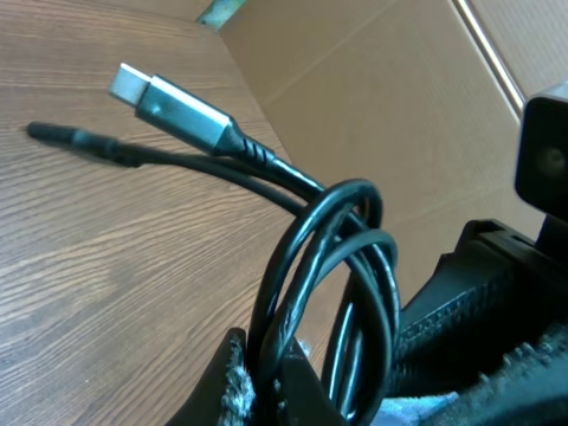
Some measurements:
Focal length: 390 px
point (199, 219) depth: 23.8 inches
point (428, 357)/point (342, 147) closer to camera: Point (428, 357)
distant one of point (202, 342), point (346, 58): Point (346, 58)
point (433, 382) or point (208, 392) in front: Point (208, 392)
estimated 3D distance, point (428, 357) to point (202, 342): 16.5 inches
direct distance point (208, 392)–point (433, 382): 4.6 inches
